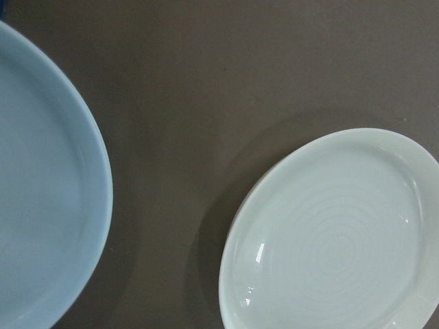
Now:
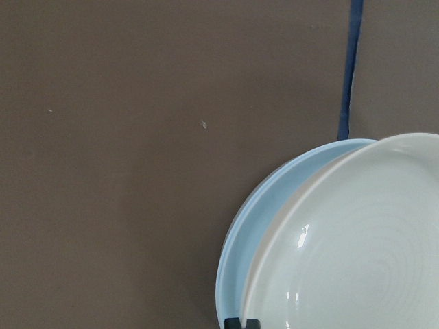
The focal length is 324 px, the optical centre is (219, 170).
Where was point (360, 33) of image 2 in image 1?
out of view
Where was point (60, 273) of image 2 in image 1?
out of view
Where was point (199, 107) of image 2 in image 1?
out of view
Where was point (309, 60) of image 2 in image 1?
out of view
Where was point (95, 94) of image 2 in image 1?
out of view
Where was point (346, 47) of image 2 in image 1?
out of view
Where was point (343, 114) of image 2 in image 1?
out of view
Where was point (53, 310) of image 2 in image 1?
out of view
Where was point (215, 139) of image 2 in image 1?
out of view
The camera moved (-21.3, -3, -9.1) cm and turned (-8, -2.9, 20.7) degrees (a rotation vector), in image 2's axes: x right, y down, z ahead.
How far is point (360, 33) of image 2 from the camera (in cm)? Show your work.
In image 1: out of view, so can't triangulate
Estimated depth ≈ 21.4 cm
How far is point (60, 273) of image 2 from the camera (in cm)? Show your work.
In image 1: out of view, so can't triangulate
Estimated depth ≈ 18.8 cm
